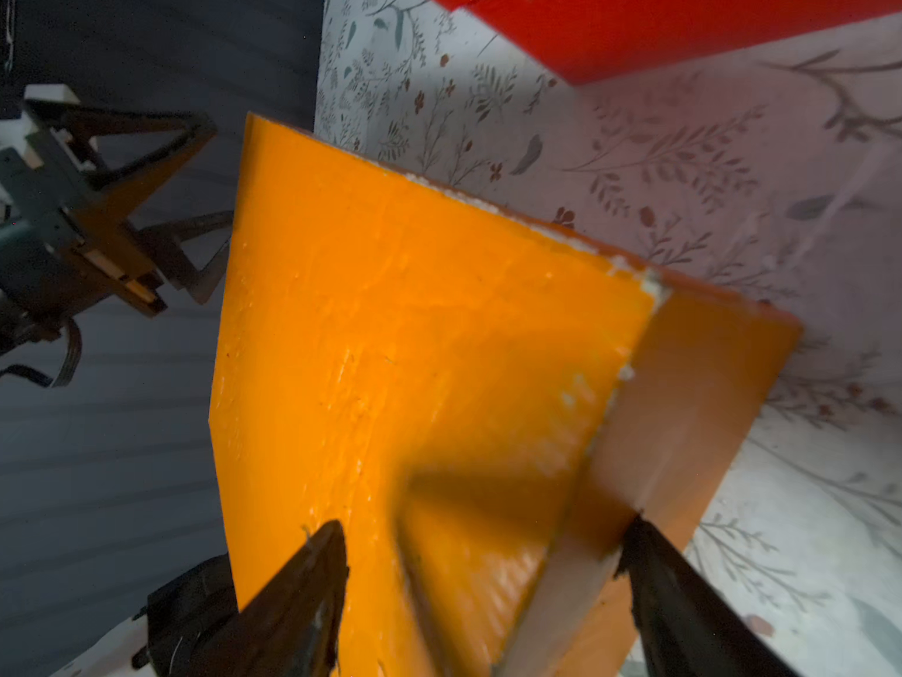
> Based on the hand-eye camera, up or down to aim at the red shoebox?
up
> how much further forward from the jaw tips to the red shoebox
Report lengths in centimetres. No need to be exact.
13
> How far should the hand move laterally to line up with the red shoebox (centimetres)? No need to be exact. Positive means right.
4
